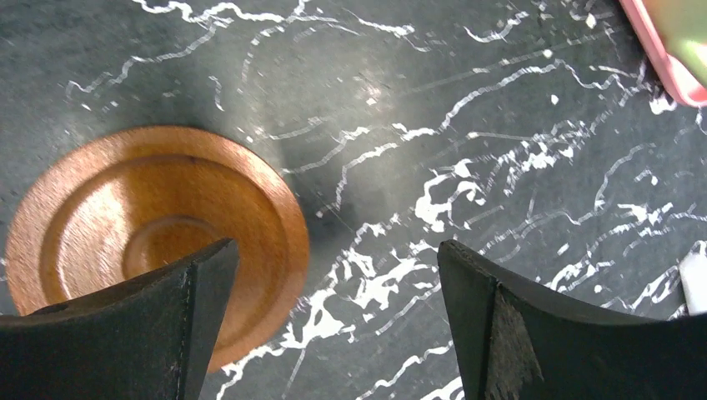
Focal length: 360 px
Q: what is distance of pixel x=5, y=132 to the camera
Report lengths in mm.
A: It's 125 mm away.
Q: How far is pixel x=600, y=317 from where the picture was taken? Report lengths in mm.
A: Looks like 69 mm.
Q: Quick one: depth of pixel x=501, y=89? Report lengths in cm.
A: Approximately 19.7 cm.
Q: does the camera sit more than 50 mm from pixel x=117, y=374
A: Yes
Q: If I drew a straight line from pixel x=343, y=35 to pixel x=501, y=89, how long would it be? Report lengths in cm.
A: Straight line: 9.4 cm.
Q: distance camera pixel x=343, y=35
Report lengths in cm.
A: Pixel x=343, y=35 sits about 15.9 cm away.
